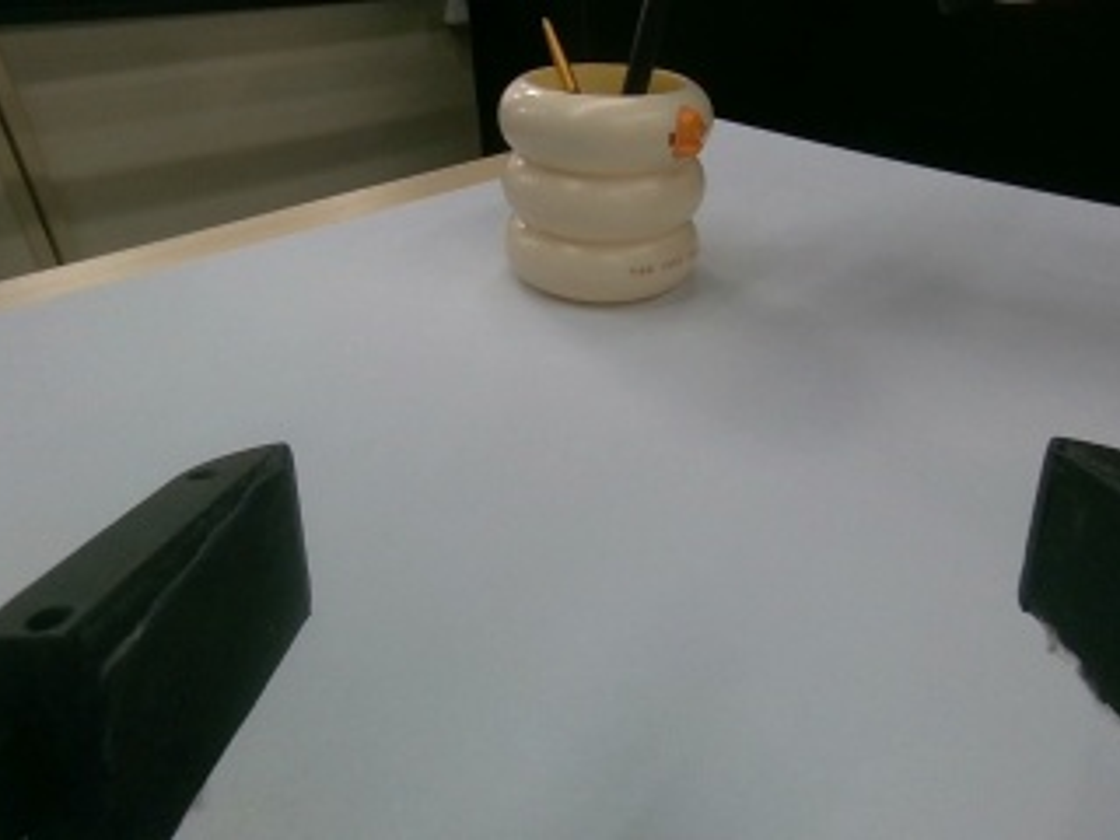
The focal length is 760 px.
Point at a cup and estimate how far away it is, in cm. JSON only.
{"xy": [607, 180], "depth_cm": 34.6}
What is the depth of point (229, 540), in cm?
7.6
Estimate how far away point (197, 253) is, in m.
0.477
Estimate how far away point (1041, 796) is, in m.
0.176
